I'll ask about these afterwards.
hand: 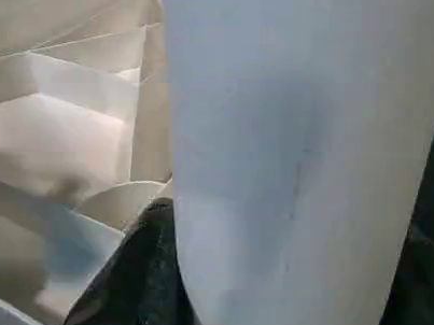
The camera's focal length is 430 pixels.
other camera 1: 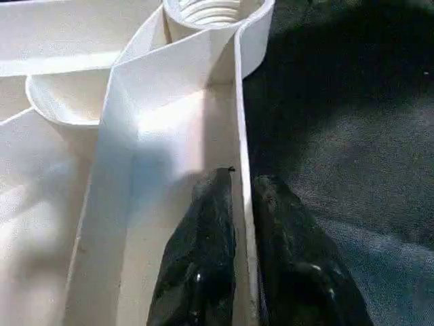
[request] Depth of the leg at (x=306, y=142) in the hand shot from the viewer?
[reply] 1.9 in.
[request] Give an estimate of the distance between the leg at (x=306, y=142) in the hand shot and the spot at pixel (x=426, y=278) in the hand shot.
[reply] 1.3 in.
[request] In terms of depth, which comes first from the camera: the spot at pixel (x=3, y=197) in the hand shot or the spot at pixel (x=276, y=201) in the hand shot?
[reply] The spot at pixel (x=276, y=201) in the hand shot.
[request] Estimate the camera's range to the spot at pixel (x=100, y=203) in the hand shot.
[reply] 9.0 in.
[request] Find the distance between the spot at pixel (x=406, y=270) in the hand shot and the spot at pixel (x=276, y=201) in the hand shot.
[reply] 1.1 in.
